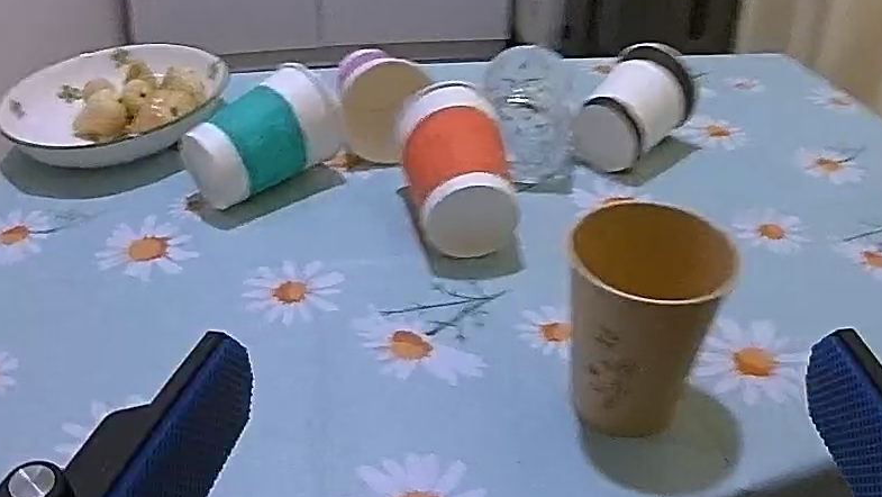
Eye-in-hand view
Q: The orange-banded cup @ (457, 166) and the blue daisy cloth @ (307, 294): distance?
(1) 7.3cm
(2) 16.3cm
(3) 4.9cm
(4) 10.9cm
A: 4
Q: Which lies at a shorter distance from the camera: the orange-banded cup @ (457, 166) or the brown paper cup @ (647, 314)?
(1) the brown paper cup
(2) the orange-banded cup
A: 1
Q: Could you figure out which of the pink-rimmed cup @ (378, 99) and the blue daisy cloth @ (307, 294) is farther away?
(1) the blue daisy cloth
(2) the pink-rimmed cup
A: 2
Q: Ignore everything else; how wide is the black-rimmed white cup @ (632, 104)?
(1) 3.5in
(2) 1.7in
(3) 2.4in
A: 3
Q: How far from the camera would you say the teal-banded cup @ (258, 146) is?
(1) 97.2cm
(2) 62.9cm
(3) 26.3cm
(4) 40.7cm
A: 4
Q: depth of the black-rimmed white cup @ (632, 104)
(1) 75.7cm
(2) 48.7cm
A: 2
